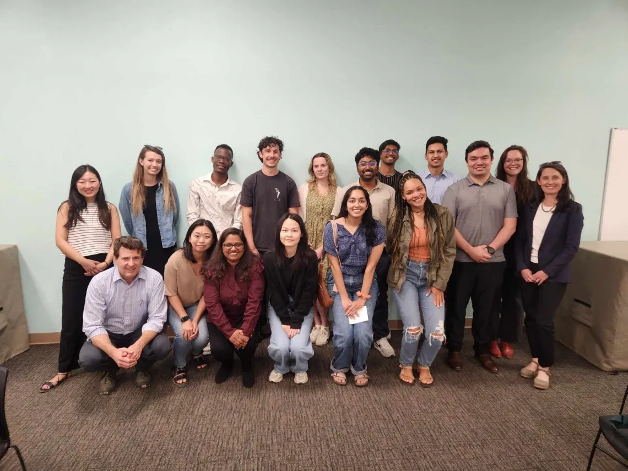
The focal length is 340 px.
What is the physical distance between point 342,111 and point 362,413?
8.04ft

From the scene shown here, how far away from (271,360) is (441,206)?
1.79 metres

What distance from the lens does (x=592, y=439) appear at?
6.27 ft

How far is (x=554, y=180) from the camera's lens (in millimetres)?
2322

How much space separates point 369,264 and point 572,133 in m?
2.55

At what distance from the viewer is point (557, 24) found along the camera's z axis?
10.2ft

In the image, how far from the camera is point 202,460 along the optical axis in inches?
69.6

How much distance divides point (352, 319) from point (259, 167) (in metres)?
1.61

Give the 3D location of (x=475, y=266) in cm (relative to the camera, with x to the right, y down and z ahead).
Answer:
(121, 23, 254)

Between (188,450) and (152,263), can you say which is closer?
(188,450)

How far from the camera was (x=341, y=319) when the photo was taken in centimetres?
240

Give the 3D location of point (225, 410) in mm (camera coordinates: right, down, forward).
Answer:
(-565, 1108, 2146)

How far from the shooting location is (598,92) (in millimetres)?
3234

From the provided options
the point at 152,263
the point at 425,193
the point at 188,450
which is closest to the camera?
the point at 188,450

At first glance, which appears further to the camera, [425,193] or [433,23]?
[433,23]

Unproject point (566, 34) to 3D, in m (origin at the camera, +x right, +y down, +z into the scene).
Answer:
(2.34, -1.86, 3.13)

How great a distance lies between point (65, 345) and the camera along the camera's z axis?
2500 millimetres

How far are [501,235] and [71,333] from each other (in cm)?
326

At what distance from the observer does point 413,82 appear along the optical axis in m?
3.11

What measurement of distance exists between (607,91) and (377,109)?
7.34 ft

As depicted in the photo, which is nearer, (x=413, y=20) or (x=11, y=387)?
(x=11, y=387)

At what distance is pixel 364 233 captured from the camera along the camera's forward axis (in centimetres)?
243

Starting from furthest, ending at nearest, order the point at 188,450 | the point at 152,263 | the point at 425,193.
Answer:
the point at 152,263, the point at 425,193, the point at 188,450
